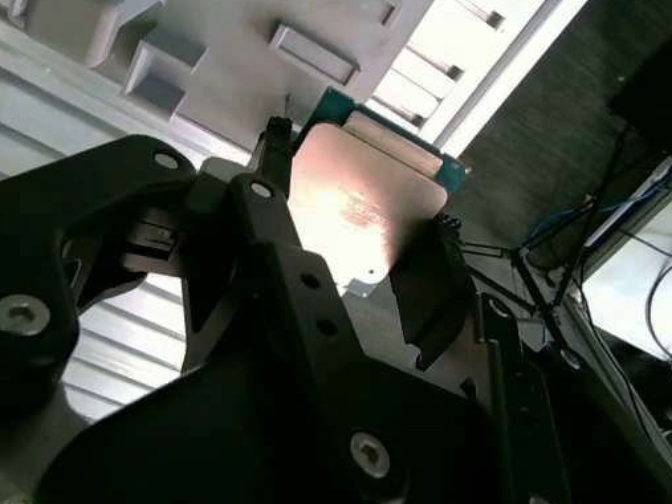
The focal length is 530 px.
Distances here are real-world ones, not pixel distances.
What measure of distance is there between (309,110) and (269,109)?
27 millimetres

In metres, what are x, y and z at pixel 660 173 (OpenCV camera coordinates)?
(0.655, -0.160, 1.074)

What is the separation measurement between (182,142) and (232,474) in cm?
34.1

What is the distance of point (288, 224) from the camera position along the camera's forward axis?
101mm

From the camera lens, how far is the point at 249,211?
0.323 feet

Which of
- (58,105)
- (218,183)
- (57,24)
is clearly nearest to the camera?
(218,183)

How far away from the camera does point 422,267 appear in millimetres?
145

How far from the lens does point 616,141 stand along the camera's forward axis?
1.295 meters

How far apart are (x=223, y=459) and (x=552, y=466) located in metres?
0.047

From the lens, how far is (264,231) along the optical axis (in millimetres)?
95

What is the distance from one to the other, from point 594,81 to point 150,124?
45.44 inches

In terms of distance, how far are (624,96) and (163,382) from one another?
117.5 cm

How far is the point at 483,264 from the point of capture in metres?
1.416

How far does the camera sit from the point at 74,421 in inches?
2.50

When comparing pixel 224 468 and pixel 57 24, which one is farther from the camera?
pixel 57 24

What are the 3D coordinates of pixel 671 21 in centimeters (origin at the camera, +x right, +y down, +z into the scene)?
(72.2, -49.6, 113.3)

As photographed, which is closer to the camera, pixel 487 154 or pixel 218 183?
pixel 218 183

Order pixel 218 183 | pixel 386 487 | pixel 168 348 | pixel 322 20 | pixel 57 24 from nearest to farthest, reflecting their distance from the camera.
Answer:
1. pixel 386 487
2. pixel 218 183
3. pixel 57 24
4. pixel 322 20
5. pixel 168 348

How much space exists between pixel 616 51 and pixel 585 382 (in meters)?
1.297

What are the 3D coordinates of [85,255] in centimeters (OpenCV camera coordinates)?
(-4.3, 0.1, 8.8)

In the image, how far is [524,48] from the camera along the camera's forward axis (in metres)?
0.340

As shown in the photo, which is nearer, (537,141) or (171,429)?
(171,429)

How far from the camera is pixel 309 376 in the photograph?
0.226 ft
